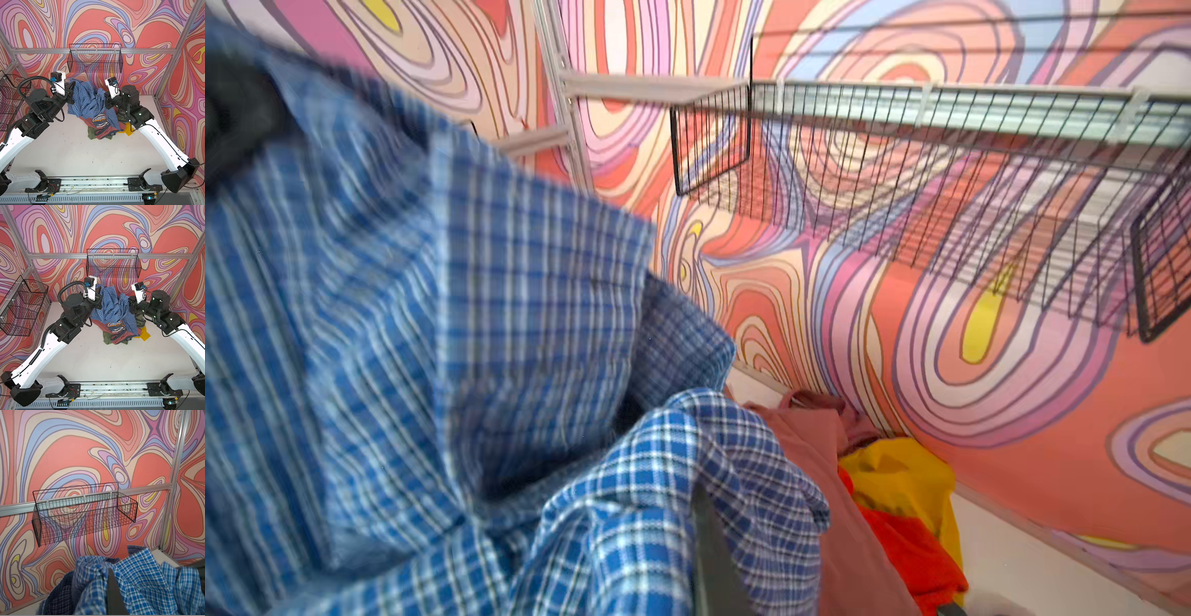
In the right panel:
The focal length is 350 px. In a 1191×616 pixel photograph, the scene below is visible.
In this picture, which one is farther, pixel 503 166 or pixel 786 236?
pixel 786 236

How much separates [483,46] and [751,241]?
0.549 m

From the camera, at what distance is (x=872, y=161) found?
0.420 meters

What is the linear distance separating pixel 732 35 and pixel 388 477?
0.555 metres

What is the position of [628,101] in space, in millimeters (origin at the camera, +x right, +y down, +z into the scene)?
(-91, -348, 624)

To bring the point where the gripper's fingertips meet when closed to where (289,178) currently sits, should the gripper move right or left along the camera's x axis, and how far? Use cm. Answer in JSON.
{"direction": "left", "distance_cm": 10.4}

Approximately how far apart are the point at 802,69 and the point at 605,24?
36.0cm

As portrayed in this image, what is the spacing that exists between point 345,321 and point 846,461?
539mm

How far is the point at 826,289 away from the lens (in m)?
0.535

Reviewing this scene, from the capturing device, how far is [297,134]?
9.4 cm

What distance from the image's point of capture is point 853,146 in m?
0.426

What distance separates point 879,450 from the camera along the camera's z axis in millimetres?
483

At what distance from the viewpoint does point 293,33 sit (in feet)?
1.440

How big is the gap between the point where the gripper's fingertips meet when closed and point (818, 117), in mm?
430

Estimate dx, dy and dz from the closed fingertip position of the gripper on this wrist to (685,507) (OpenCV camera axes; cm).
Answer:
(0.2, -0.8, -1.7)

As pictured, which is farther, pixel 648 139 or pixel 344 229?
pixel 648 139

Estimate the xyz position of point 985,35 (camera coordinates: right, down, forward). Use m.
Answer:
(0.283, -0.234, 0.318)

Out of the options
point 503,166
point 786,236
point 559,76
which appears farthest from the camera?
point 559,76

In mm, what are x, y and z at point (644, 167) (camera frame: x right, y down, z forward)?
(-66, -254, 676)

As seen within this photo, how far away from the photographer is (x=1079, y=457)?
0.407 meters

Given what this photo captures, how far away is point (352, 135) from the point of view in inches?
3.75

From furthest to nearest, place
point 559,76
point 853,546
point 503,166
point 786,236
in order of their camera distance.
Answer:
point 559,76 → point 786,236 → point 853,546 → point 503,166

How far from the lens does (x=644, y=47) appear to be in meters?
0.553

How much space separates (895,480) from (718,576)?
492mm

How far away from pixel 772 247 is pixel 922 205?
0.210m

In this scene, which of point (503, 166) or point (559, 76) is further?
point (559, 76)

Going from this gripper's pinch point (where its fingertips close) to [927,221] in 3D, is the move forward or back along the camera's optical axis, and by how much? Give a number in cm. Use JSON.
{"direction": "forward", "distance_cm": 31.6}
